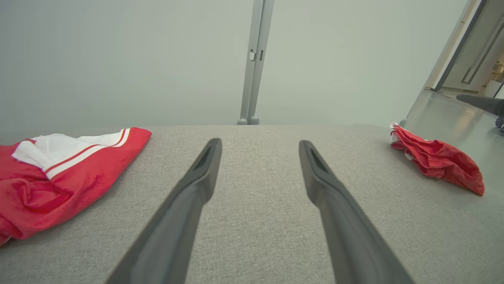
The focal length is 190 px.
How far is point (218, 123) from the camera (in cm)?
73.8
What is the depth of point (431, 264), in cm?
21.4
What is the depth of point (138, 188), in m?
0.24
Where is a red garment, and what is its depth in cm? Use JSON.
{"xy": [443, 163], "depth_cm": 33.6}
